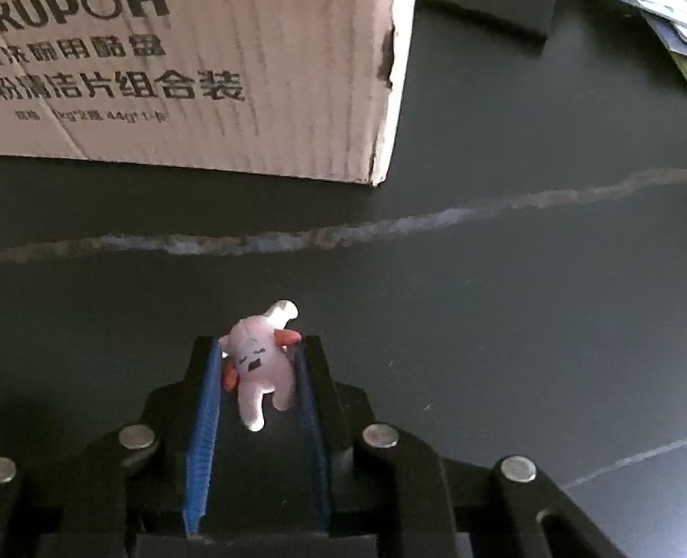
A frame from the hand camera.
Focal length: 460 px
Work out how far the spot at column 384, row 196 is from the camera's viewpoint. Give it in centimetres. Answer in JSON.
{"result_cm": 17.5}
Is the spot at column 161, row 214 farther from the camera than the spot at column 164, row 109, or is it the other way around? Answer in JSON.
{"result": "spot at column 161, row 214"}
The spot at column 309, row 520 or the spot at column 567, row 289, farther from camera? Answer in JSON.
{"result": "spot at column 567, row 289"}
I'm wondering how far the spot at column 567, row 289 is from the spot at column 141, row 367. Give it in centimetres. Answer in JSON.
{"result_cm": 15.9}
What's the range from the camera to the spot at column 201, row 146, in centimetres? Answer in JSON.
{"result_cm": 15.9}
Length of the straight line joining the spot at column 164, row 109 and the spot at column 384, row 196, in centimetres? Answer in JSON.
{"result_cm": 8.9}
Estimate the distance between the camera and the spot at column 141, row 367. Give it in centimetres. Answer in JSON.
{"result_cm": 14.5}
